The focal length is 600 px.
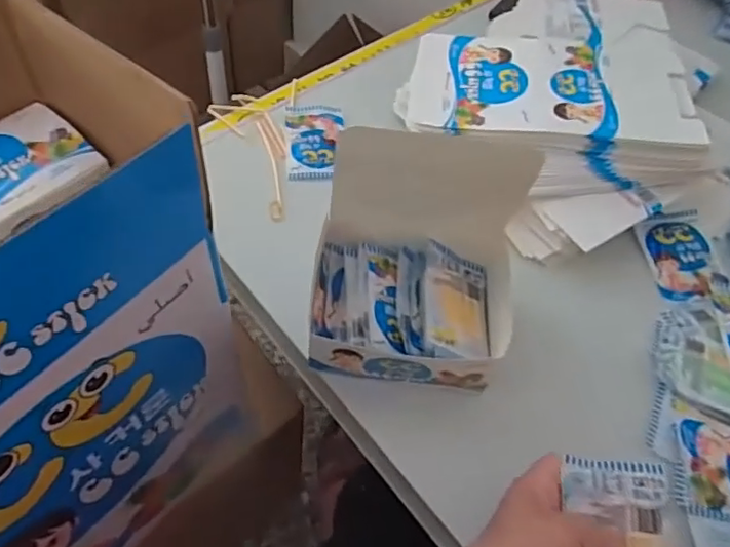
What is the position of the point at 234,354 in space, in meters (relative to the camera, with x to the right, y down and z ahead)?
(-0.123, 0.072, 0.563)

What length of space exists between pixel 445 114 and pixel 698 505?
1.189ft

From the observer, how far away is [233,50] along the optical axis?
1448 mm

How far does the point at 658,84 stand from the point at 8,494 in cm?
64.7

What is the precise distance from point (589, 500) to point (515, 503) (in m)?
0.06

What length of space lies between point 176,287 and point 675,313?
1.398ft

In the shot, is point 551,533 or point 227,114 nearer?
point 551,533

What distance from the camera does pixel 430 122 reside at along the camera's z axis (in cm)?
56.3

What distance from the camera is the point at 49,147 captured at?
43.2cm

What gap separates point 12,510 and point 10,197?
212 mm

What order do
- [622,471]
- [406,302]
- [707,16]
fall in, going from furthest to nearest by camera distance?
[707,16]
[406,302]
[622,471]

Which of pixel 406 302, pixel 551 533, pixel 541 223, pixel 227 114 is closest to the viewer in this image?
pixel 551 533

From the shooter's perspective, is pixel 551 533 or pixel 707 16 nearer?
pixel 551 533

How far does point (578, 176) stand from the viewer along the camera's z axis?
580mm

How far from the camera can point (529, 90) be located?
0.58m

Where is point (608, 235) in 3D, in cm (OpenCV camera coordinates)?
(22.5, -4.0, 58.4)

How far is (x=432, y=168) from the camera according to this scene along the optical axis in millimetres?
444

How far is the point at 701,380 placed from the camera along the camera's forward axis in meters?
0.52

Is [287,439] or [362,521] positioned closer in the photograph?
[362,521]

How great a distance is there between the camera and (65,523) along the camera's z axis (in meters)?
0.48

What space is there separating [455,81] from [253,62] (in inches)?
41.68

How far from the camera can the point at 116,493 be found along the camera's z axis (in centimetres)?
51.9

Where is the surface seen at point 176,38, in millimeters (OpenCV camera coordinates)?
(-366, -456, 1077)
